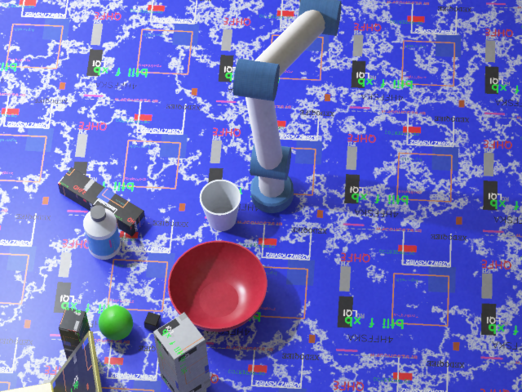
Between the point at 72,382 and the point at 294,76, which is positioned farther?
the point at 294,76

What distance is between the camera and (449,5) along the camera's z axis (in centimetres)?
408.2

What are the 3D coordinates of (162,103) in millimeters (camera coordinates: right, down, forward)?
(-203, -191, 3977)

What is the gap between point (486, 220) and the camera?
12.526ft

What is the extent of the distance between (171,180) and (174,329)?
477mm

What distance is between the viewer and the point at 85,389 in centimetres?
349.5

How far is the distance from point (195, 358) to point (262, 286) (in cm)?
25.9

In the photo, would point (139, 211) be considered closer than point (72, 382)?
No

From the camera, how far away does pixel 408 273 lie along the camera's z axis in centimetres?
376.2

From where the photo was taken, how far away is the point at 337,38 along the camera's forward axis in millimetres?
4047

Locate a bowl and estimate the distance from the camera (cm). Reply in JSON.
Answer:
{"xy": [218, 285], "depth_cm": 375.6}

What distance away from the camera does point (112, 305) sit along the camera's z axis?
3686mm

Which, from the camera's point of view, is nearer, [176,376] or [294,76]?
[176,376]

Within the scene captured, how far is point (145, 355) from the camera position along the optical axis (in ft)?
12.10

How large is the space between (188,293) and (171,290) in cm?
5.0

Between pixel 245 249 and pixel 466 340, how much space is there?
459mm

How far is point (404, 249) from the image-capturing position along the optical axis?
149.20 inches

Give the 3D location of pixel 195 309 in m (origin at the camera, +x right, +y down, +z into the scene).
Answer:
(-0.127, 0.219, 3.729)
